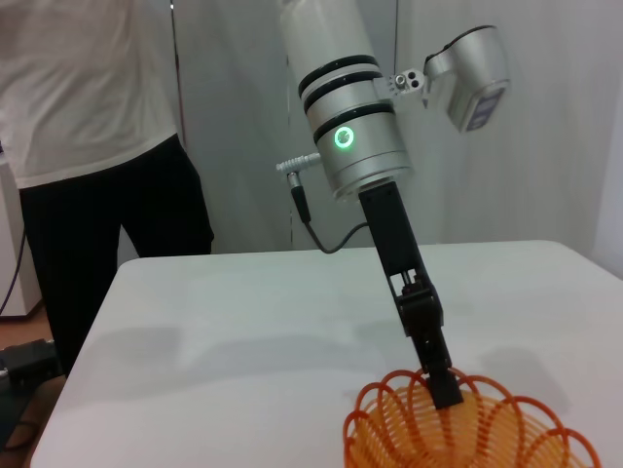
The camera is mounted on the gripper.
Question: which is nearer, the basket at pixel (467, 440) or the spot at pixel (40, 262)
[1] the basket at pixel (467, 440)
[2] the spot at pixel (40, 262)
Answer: 1

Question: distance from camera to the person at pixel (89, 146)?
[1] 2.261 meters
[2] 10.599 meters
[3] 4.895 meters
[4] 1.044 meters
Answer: 4

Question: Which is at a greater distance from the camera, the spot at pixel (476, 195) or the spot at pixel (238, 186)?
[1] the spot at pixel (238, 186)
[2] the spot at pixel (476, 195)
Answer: 1

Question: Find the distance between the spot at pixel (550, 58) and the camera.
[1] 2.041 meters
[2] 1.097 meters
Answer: 2

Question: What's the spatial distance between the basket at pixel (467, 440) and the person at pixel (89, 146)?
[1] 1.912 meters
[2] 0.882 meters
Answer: 2

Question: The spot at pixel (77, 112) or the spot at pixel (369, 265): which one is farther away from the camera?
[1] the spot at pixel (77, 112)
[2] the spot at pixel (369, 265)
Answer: 1

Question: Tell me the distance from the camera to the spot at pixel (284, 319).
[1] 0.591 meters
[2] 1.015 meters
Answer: 1

